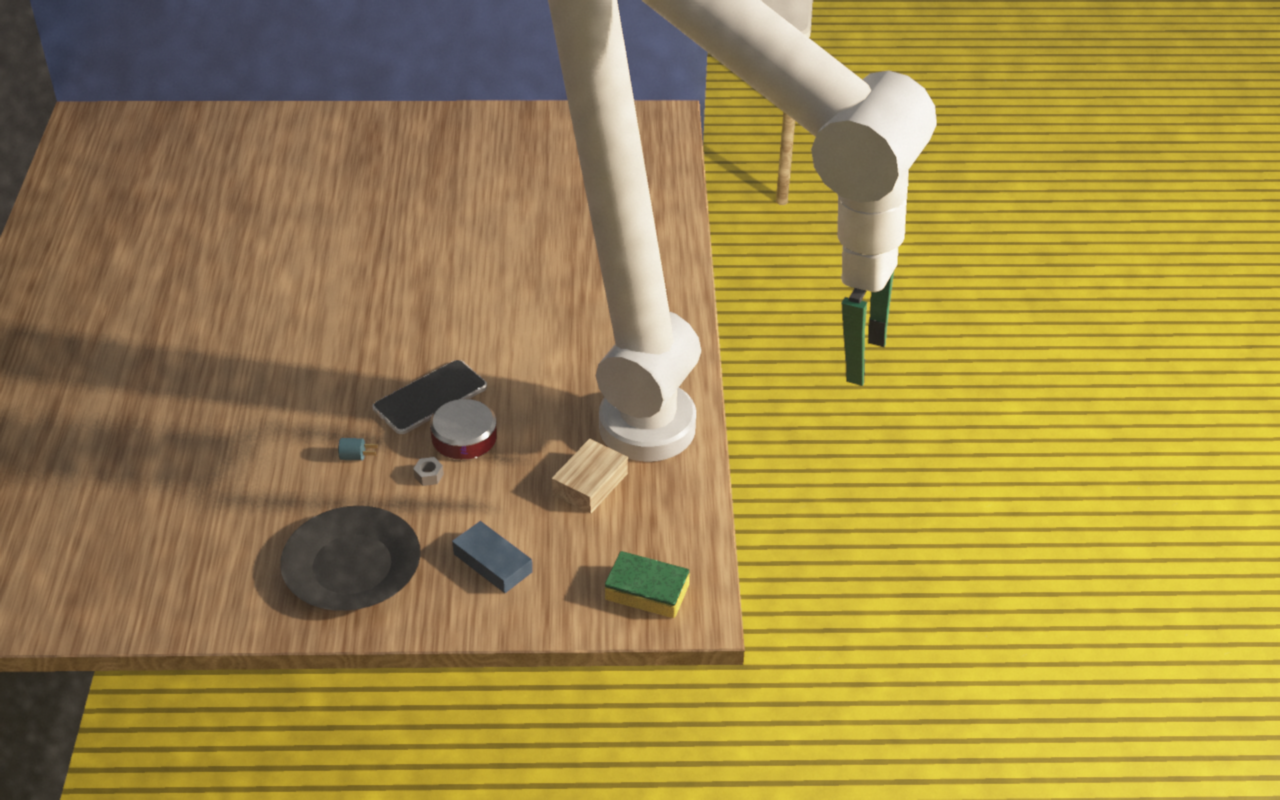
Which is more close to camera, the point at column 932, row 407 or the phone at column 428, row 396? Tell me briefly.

Going with the phone at column 428, row 396.

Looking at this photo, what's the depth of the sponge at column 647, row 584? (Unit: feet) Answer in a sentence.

I'd say 6.4 ft.

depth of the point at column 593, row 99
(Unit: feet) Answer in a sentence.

The depth is 6.0 ft.

